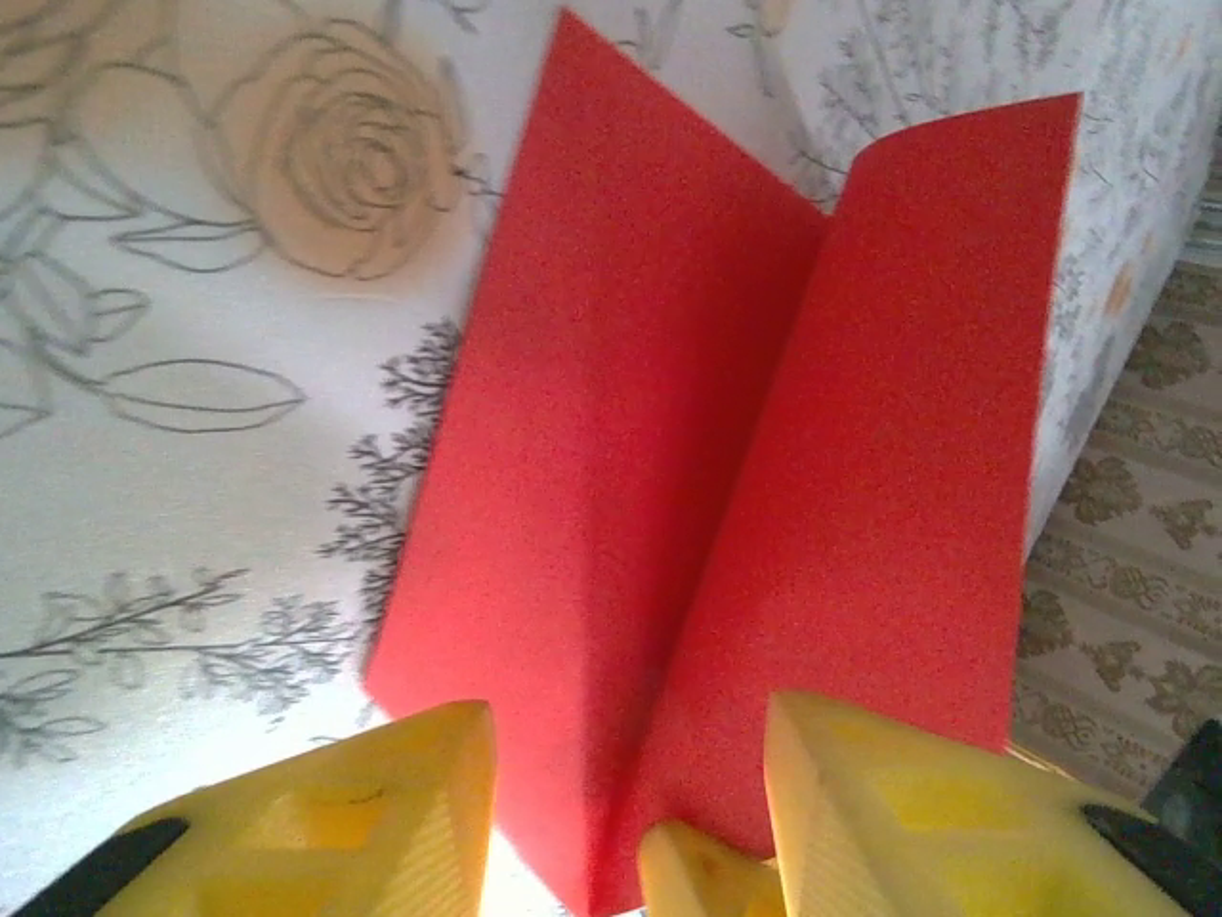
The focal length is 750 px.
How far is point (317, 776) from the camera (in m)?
0.072
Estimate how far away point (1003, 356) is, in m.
0.111
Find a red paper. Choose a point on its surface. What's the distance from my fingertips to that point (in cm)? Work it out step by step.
Where the fingertips would meet: pixel (631, 732), depth ≈ 9.4 cm
Red paper: pixel (575, 593), depth ≈ 13.7 cm
Ahead = object depth - fingertip depth = 13.7 - 9.4 = 4.3 cm
Right of the fingertips ≈ -1.0 cm
Down from the fingertips ≈ -1.0 cm
Total distance = sqrt(ahead^2 + right^2 + down^2) = sqrt(4.3^2 + (-1.0)^2 + (-1.0)^2) = 4.5 cm
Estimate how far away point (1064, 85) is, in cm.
25.1
